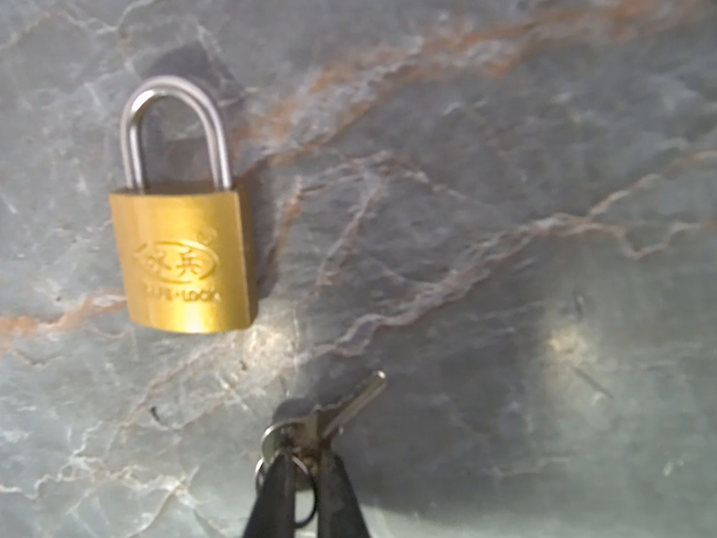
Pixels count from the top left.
**Pick the key at 341,408 as your reference: is the brass padlock at 183,262 to the left or to the right in the frame?**
left

**From the brass padlock at 183,262, is the key at 341,408 down or up in the frame?**
down

